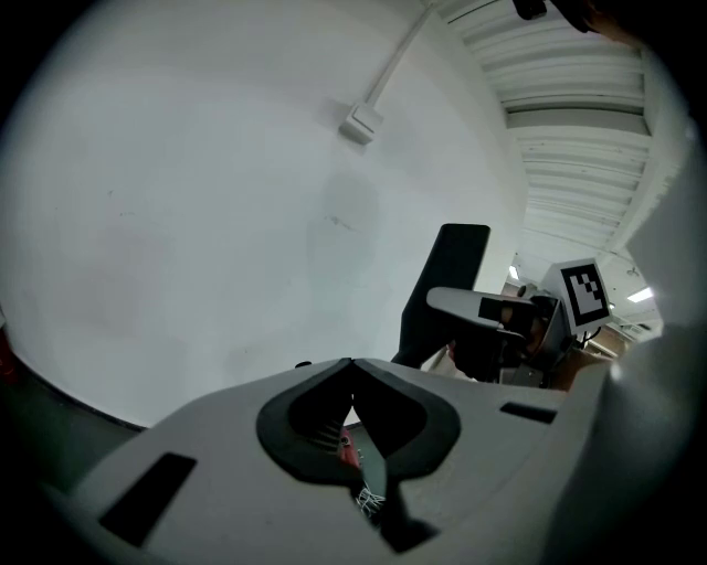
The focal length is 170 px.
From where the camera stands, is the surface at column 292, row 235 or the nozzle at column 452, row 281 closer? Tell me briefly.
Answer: Closer: the nozzle at column 452, row 281
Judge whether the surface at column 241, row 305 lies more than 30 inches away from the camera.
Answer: no
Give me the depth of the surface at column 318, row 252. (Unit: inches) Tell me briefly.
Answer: About 16.6 inches.
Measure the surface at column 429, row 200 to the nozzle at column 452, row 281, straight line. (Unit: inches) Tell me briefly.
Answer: approx 19.7 inches
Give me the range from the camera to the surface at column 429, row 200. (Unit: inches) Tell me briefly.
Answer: 21.4 inches or so.
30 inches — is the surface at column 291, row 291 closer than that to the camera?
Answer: yes
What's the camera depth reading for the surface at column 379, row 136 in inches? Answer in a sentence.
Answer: It's roughly 15.1 inches from the lens.
